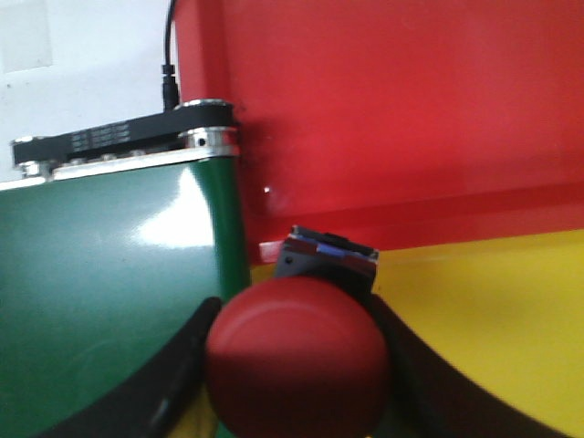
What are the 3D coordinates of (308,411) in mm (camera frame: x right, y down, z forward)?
(4, 36, 80)

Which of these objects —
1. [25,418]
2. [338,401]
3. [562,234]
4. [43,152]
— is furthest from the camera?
[562,234]

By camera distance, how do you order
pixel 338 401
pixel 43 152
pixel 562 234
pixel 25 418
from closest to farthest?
pixel 338 401 < pixel 25 418 < pixel 43 152 < pixel 562 234

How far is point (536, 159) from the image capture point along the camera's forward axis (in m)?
0.263

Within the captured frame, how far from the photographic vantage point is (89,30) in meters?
0.276

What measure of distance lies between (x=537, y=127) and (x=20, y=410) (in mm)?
306

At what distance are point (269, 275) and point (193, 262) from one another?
0.174ft

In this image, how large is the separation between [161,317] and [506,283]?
0.639 feet

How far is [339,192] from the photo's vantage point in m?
0.267

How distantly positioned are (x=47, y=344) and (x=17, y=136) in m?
0.138

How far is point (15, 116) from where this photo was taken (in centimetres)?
27.5

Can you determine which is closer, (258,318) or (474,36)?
(258,318)

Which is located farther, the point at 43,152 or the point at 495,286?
the point at 495,286

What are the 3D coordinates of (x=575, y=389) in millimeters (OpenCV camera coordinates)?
(166, 105, 263)

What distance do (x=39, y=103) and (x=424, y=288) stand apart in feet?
0.842

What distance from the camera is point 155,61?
274 mm

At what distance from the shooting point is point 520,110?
0.870ft

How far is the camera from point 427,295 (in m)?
0.266

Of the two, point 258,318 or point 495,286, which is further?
point 495,286

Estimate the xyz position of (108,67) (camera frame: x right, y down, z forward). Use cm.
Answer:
(-11.0, -8.6, 27.5)

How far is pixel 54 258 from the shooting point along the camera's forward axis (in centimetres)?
20.3

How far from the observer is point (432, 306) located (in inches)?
10.45

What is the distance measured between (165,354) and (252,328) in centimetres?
1.7
